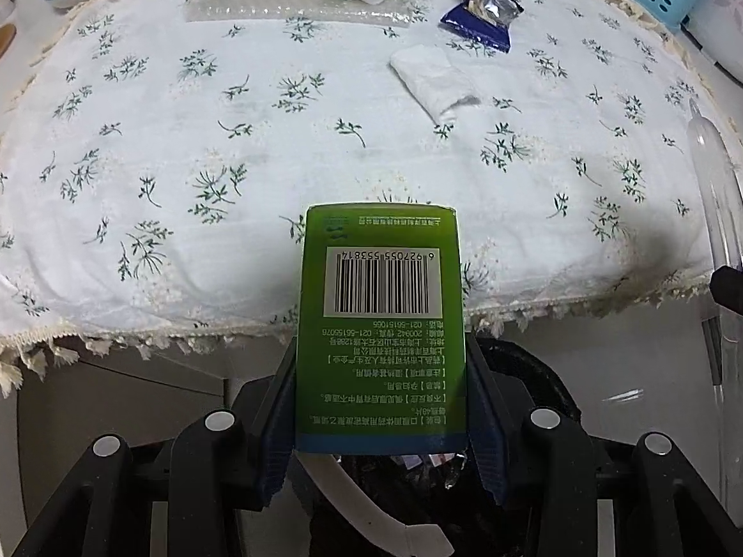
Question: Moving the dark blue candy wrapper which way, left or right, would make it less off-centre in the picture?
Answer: left

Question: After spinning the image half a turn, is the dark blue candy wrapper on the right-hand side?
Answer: no

